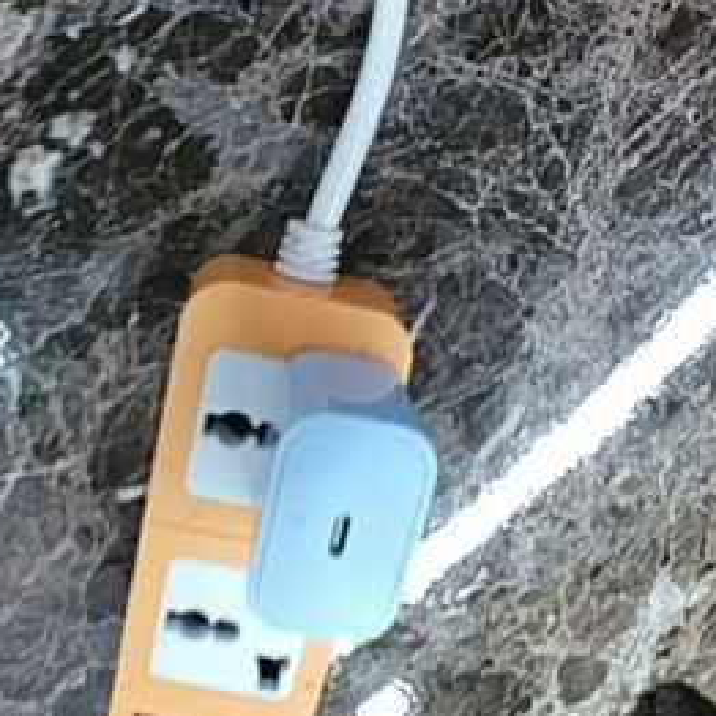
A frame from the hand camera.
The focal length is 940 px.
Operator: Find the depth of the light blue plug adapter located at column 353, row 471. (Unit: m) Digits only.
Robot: 0.151
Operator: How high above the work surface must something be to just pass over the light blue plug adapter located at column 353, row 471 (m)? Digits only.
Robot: 0.073
